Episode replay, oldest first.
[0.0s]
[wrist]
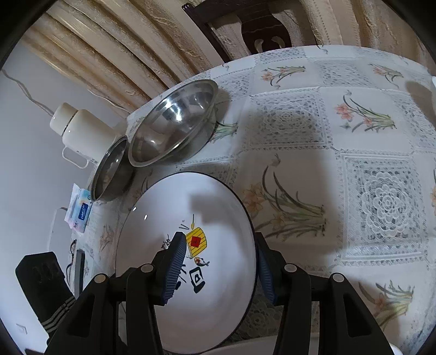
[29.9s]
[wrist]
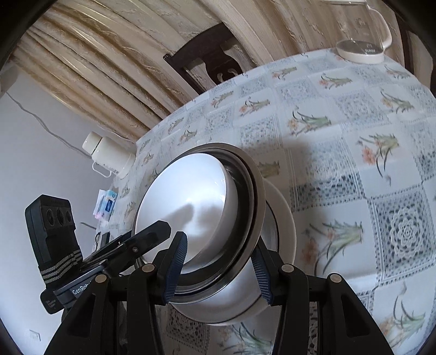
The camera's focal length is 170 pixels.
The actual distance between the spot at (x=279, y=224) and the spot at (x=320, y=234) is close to 57 mm.
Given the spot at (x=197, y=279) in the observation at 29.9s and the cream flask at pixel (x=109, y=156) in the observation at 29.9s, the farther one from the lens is the cream flask at pixel (x=109, y=156) in the observation at 29.9s.
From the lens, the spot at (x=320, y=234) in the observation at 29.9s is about 161 mm away.
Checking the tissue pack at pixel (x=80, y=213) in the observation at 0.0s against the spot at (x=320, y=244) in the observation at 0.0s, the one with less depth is the spot at (x=320, y=244) in the observation at 0.0s.
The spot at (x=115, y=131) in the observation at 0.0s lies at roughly 419 mm from the camera.
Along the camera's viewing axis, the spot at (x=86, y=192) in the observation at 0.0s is 369 mm out.
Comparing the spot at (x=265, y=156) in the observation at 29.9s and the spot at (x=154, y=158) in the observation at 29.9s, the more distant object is the spot at (x=154, y=158) in the observation at 29.9s.
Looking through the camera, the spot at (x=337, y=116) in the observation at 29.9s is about 204 mm away.
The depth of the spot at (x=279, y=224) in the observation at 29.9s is 159 mm.
